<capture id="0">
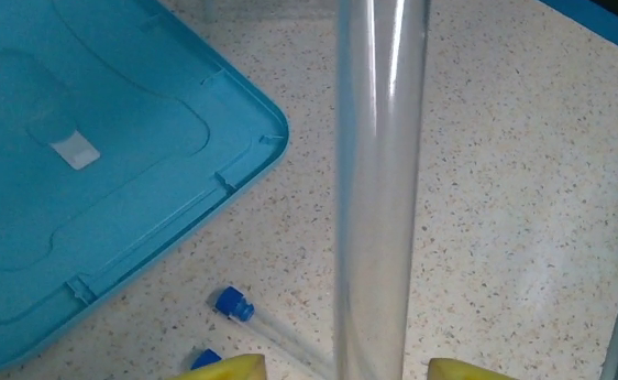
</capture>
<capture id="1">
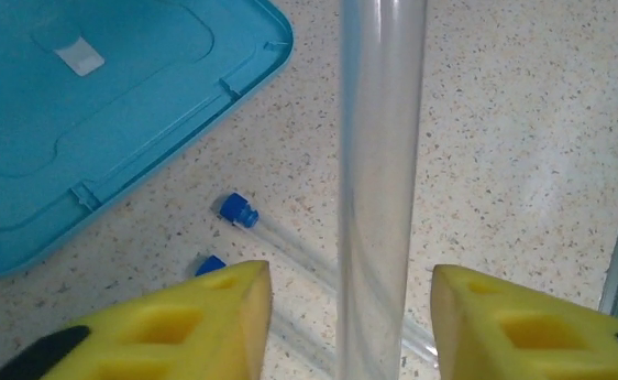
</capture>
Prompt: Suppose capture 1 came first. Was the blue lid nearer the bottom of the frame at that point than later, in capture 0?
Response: no

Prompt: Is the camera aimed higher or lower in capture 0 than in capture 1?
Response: higher

